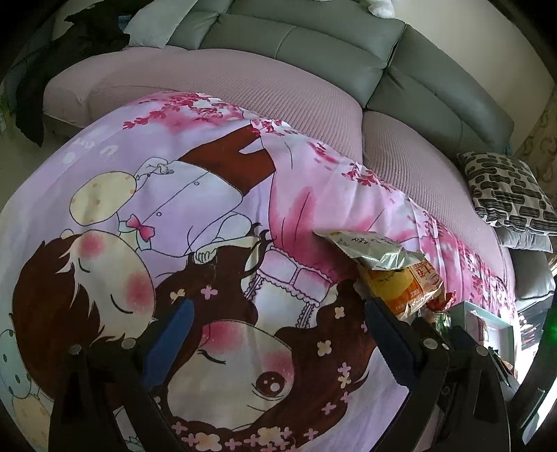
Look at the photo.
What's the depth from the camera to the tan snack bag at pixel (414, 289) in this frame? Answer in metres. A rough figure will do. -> 0.15 m
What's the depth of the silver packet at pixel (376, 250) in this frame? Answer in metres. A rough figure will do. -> 0.15 m
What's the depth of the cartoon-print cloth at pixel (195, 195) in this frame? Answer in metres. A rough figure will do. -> 0.16 m
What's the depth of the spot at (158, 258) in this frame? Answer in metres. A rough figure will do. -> 0.13 m
